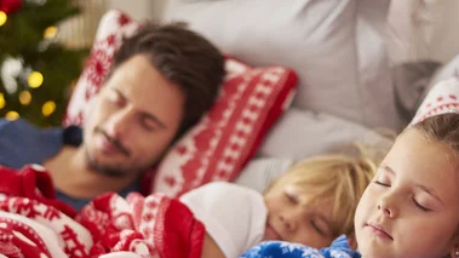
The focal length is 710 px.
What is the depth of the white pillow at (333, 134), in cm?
183.0
